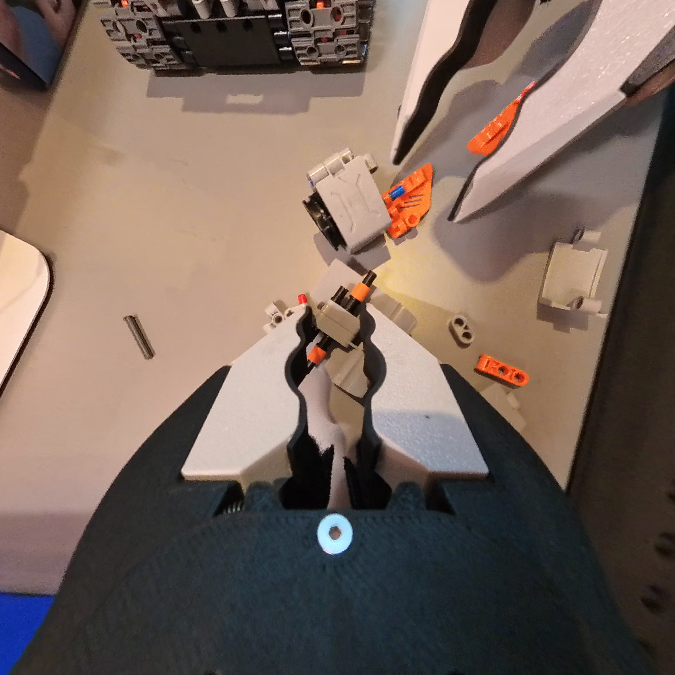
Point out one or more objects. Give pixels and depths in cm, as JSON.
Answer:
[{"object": "beige table", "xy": [146, 204], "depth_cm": 19.4}]

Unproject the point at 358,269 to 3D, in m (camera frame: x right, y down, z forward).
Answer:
(0.012, -0.040, 0.167)

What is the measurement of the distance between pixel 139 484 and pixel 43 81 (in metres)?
0.324

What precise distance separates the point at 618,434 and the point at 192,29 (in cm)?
30.7

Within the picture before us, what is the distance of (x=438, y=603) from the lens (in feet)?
0.137

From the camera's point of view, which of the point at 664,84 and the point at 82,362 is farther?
the point at 82,362

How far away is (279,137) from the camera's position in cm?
18.4

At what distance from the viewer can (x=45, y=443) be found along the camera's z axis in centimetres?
18.7

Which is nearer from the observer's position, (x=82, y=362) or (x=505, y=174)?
(x=505, y=174)

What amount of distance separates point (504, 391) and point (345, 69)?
0.219 meters

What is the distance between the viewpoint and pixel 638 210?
0.147 meters

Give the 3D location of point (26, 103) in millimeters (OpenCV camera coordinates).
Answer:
(-241, -182, 220)

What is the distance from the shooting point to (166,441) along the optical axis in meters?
0.069

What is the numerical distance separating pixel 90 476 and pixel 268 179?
221 millimetres

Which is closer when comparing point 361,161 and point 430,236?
point 361,161

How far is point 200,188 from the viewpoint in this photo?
189mm

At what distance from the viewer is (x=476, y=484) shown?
61 millimetres

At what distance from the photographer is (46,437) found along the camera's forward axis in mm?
187
